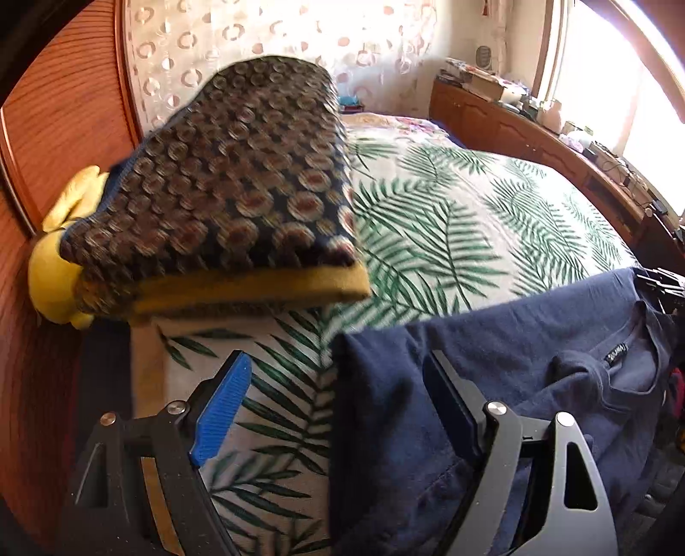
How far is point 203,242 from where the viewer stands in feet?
0.34

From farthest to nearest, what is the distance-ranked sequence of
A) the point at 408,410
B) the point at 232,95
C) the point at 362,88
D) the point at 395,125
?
the point at 362,88 → the point at 395,125 → the point at 232,95 → the point at 408,410

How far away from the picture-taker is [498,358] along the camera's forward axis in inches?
5.16

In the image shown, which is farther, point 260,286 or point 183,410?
point 260,286

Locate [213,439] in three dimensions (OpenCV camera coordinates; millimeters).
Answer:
(-41, 51, 71)

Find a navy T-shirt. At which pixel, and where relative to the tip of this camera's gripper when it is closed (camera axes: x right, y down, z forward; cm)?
(534,355), offset (12.9, 0.9, 0.2)

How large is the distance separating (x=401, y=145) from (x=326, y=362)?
0.32 meters

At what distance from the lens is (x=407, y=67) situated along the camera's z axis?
1.41 meters

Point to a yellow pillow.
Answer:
[56,273]

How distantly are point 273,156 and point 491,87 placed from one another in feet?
6.17

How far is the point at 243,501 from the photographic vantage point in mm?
90

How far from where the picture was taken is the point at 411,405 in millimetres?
115

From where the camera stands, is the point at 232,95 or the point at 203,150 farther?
the point at 232,95

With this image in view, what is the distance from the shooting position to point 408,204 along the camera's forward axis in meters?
0.23

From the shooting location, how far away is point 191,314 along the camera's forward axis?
0.427ft

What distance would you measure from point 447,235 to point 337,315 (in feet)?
0.41

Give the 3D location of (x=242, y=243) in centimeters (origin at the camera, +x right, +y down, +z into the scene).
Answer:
(-4.0, -1.9, 10.5)

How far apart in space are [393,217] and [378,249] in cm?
4.4

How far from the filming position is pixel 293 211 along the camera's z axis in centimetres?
11.6
